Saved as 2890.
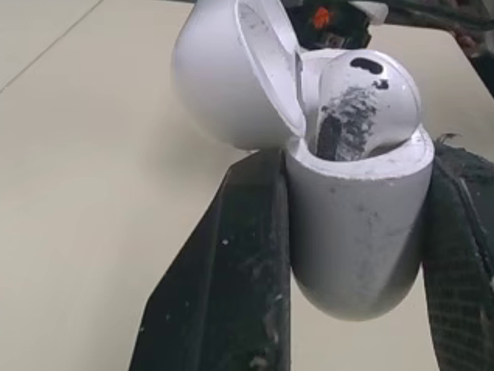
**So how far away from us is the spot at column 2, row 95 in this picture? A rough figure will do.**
44 cm.

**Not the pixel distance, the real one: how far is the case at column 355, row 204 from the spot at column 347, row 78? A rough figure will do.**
2 cm.

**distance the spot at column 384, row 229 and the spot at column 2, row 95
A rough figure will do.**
41 cm.

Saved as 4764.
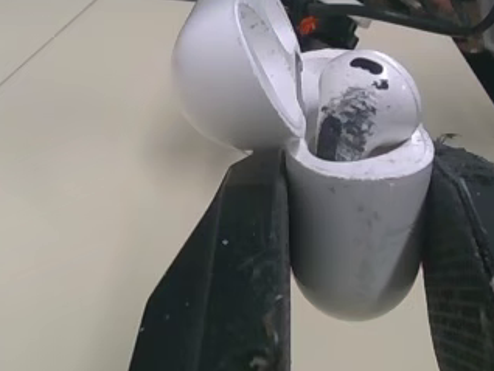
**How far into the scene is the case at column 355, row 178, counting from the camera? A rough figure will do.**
8 cm.

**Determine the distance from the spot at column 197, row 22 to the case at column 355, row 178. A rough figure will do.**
3 cm.

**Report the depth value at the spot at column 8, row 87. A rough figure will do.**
44 cm.

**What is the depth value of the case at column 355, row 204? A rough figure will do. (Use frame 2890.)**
8 cm.

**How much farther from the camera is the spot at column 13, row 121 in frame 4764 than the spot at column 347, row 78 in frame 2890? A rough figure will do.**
32 cm.

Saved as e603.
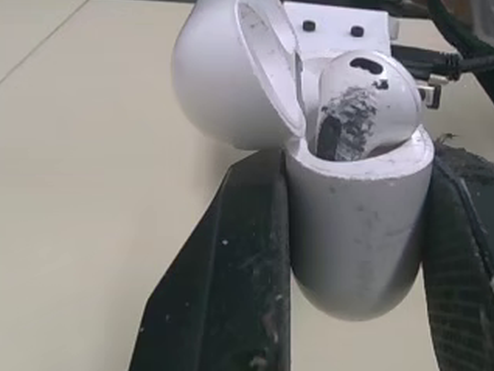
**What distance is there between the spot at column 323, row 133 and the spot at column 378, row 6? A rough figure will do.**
22 cm.

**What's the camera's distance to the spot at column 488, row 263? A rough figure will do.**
6 cm.

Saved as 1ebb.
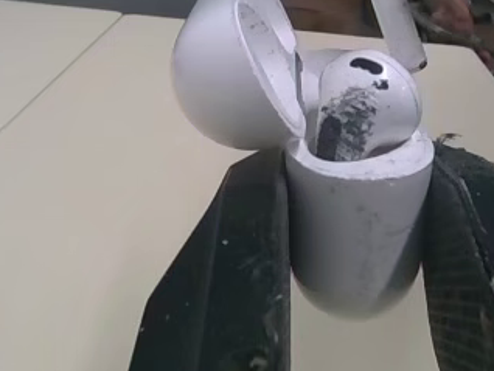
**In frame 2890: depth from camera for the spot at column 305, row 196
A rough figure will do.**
8 cm.

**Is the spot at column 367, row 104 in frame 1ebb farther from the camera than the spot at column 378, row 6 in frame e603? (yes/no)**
No.

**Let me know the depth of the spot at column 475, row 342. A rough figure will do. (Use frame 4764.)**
7 cm.

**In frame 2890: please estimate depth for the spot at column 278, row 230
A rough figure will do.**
7 cm.

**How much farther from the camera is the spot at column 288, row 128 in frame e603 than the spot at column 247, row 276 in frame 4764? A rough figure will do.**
3 cm.

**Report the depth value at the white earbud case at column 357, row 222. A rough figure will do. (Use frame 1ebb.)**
8 cm.

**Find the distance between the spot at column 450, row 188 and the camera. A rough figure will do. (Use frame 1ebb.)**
7 cm.

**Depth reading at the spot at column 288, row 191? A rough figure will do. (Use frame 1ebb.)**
8 cm.

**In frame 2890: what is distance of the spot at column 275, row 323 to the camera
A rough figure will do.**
6 cm.

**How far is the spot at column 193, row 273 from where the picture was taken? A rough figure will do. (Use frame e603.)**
7 cm.

